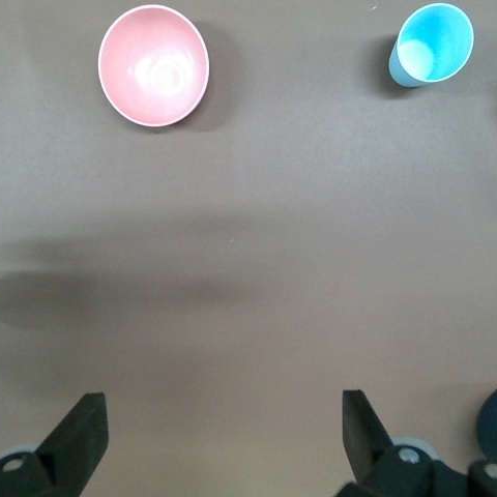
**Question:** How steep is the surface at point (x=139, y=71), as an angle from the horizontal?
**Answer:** 22°

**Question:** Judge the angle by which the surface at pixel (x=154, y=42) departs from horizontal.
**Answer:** 27°

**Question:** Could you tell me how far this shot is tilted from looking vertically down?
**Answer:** 13°

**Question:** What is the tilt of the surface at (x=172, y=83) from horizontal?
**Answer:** 3°

